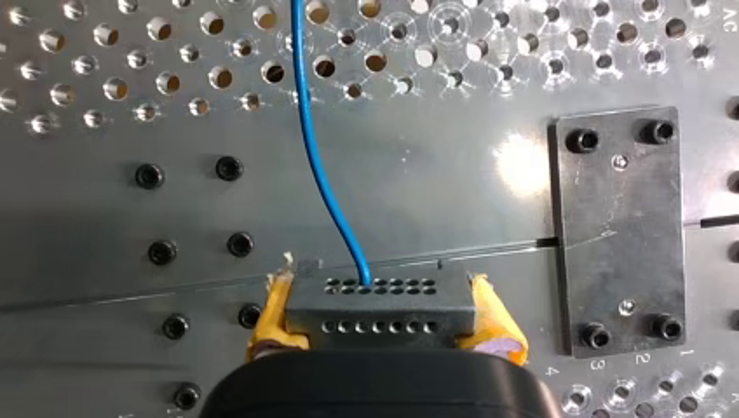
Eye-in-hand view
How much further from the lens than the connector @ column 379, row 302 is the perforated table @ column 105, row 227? ~9.4 cm
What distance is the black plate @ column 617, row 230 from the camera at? ~21.4 cm
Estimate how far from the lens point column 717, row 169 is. ~21.8 cm
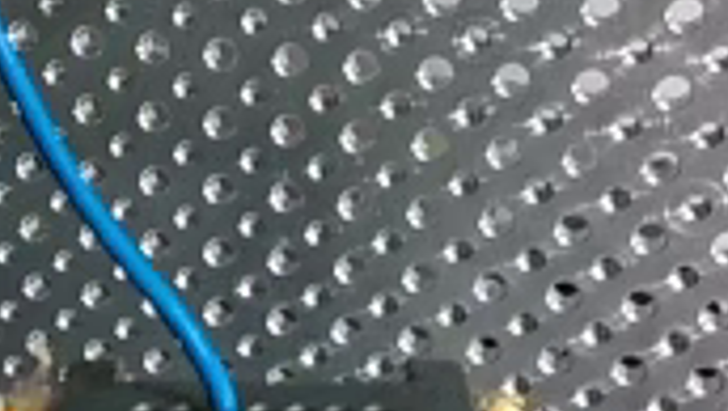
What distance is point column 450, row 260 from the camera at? ~36.3 cm
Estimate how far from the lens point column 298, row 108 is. ~35.6 cm
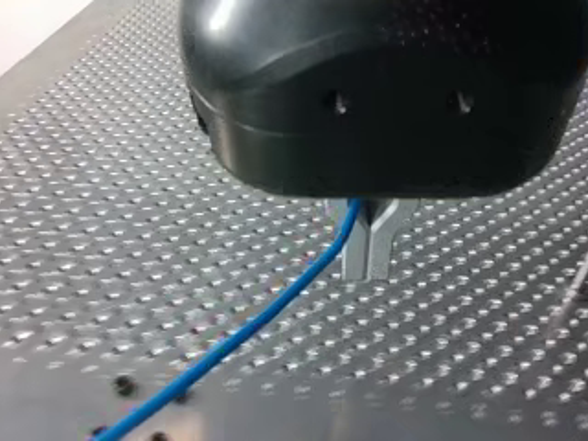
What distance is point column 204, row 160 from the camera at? ~49.2 cm
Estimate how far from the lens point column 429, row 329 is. ~35.0 cm
